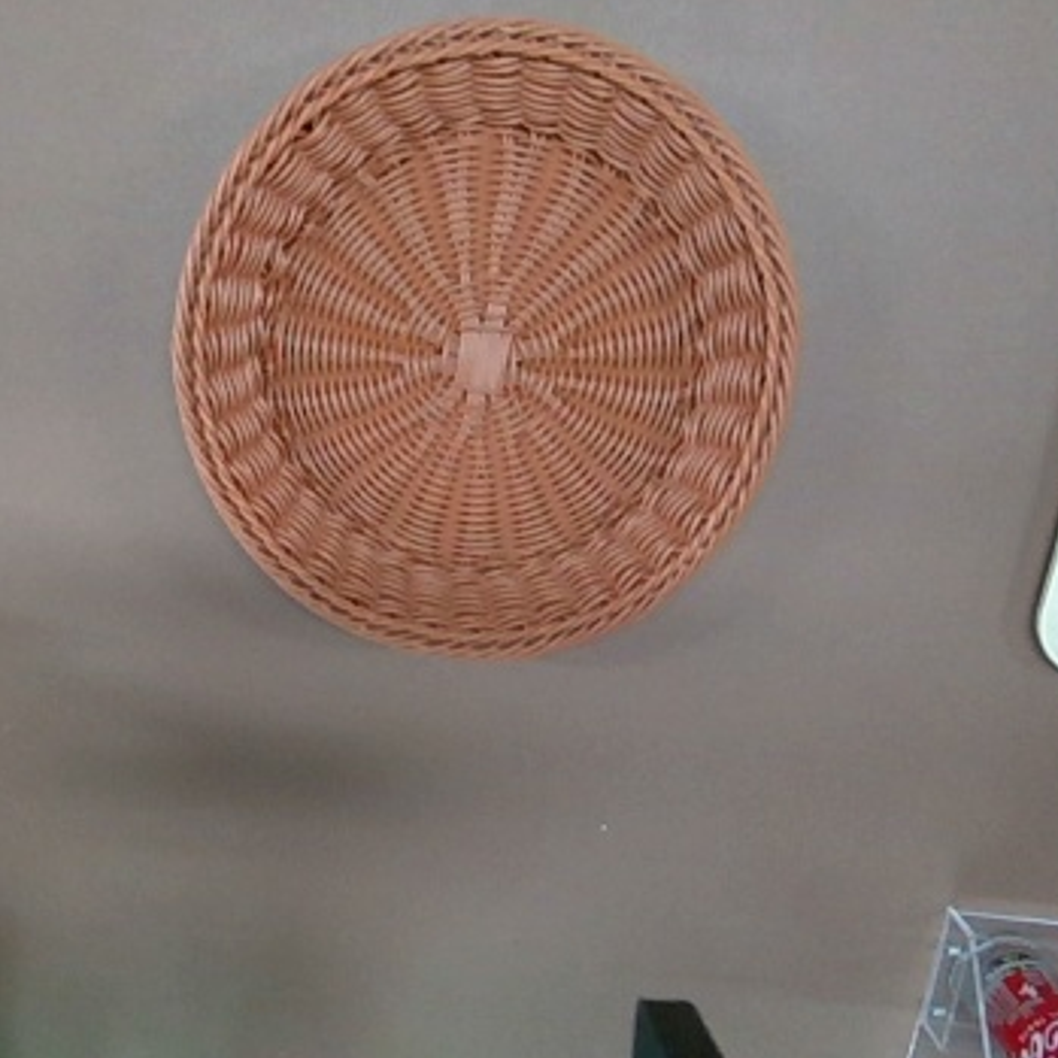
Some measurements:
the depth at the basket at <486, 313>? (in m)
0.588
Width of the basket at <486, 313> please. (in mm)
288
